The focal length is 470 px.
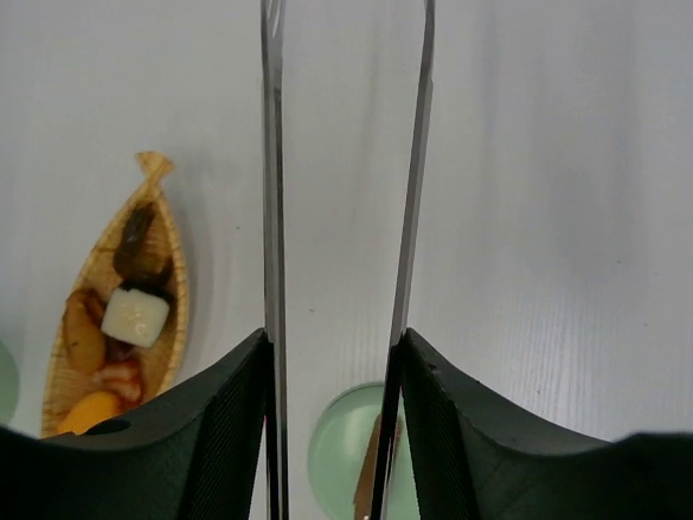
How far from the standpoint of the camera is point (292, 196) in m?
0.364

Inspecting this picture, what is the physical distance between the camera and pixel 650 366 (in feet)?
1.001

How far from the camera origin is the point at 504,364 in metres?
0.324

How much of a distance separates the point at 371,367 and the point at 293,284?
86 millimetres

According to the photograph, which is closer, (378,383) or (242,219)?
(378,383)

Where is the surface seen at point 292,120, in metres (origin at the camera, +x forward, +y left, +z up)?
(0.369, 0.043, 0.110)

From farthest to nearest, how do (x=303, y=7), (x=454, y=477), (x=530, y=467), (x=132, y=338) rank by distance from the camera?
(x=303, y=7) > (x=132, y=338) > (x=454, y=477) > (x=530, y=467)

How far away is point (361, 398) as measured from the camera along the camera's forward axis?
1.064 feet

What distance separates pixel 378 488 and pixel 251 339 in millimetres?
221

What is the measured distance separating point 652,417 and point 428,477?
28.8 cm

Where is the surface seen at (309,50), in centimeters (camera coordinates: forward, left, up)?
(37.1, 2.9, 16.7)

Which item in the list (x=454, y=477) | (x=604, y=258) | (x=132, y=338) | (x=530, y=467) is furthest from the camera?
(x=132, y=338)

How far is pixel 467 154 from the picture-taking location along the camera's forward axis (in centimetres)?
34.1

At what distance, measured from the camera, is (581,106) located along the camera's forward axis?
0.328m

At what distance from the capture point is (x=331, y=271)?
1.159 ft

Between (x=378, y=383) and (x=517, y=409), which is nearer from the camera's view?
(x=517, y=409)

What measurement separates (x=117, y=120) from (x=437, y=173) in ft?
0.909

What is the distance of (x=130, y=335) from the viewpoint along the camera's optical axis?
1.127ft

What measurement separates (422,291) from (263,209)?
14.0 centimetres

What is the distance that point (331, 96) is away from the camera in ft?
1.195

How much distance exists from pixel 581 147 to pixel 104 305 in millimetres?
381

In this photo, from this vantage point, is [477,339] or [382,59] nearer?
[477,339]

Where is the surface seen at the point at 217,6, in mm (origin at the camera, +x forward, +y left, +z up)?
(390, 108, 212)
